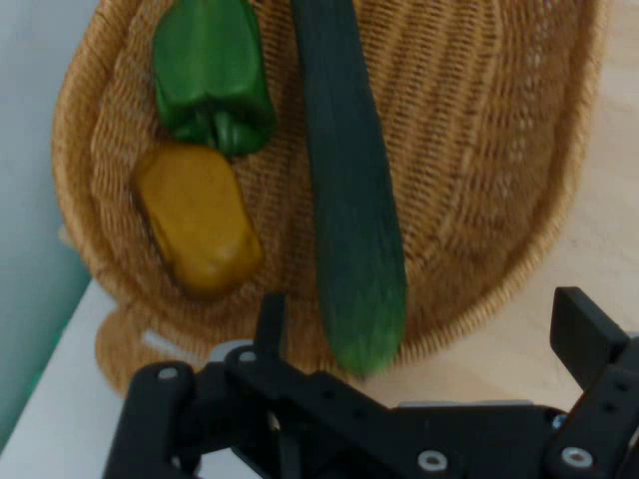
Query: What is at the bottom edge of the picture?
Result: It is the black robot gripper.
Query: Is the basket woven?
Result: Yes, it is woven.
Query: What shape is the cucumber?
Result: It is long and cylindrical with a rounded end.
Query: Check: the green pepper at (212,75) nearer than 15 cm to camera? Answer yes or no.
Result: no
